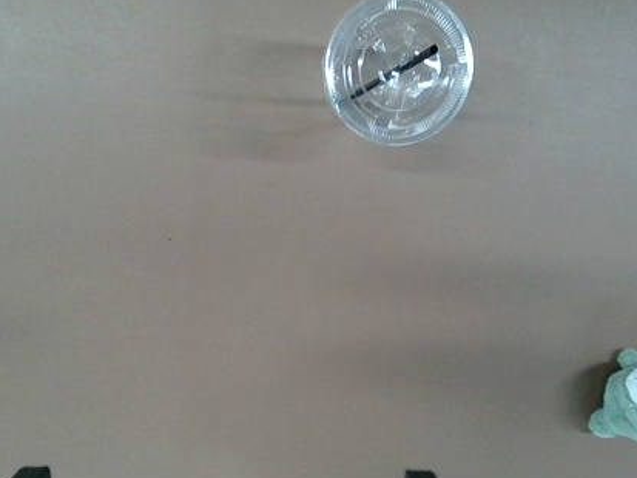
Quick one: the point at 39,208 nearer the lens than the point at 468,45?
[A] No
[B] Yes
A
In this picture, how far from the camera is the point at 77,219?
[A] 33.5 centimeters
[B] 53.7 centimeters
B
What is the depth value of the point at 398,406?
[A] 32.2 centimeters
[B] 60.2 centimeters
B
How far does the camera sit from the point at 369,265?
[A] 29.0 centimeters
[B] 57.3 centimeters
B
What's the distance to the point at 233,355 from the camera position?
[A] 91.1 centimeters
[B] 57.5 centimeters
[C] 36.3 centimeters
B
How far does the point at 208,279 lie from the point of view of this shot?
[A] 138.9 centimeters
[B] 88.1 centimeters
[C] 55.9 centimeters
C
